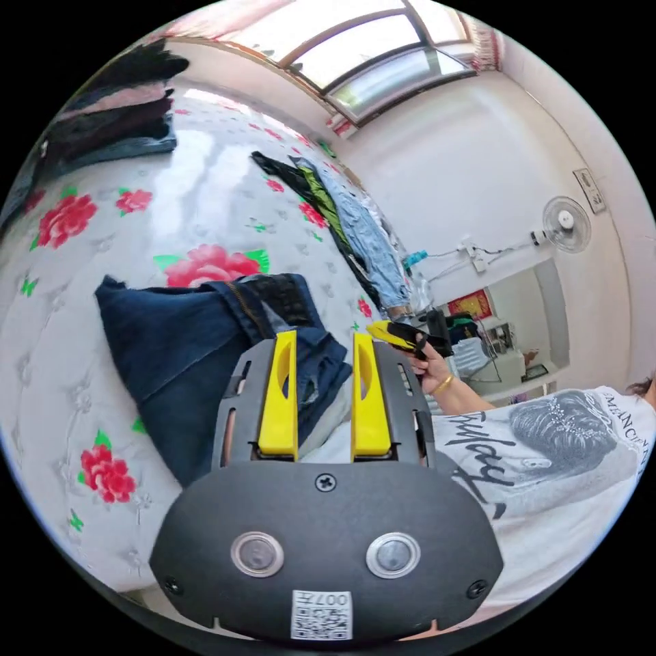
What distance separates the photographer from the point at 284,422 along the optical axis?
69mm

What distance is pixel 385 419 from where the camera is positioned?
0.072 metres

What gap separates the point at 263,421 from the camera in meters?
0.069

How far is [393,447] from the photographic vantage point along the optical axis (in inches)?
2.47

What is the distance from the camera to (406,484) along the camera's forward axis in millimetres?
44

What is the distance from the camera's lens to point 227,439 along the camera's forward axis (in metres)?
0.062

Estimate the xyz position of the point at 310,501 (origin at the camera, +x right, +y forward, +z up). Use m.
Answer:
(-0.006, 0.041, -0.047)

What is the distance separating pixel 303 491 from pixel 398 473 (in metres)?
0.029

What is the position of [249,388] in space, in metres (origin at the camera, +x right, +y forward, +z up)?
(-0.037, 0.079, -0.025)

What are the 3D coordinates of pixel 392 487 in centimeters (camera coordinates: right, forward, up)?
(1.8, 4.4, -4.5)

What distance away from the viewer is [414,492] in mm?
42

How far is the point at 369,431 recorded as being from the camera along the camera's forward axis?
0.067 meters

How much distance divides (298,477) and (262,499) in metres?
0.013

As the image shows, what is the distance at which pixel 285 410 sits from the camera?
73 mm
